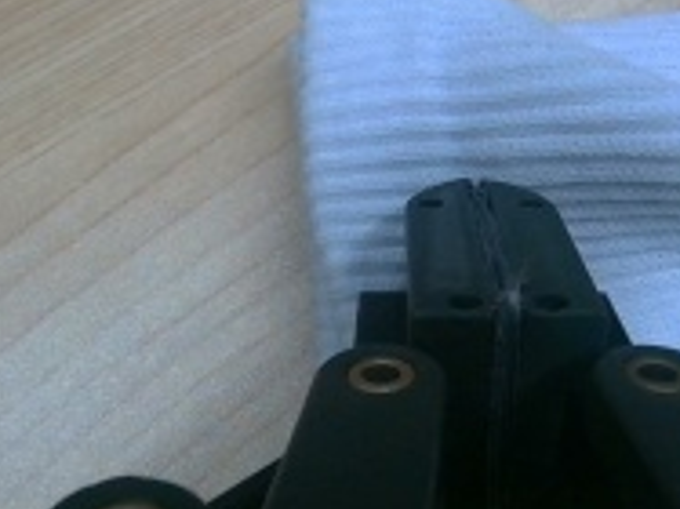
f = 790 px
- Estimate the camera's range to the spot at pixel (401,492). Tell me briefly.
- Around 59 mm.
- What's the distance from my viewpoint to the spot at pixel (9,190)? Answer in a sentence.
- The camera is 130 mm from the spot at pixel (9,190).
- How far from the camera would you say the spot at pixel (503,129) is? Tell me briefly.
- Depth: 101 mm.
- Which one is more distant from the lens: the spot at pixel (161,285) or the spot at pixel (616,358)? Answer in a sentence.
- The farther one is the spot at pixel (161,285).
- How far is the spot at pixel (590,503) from where the picture was taken? Tell me briefly.
- 71 mm, roughly.
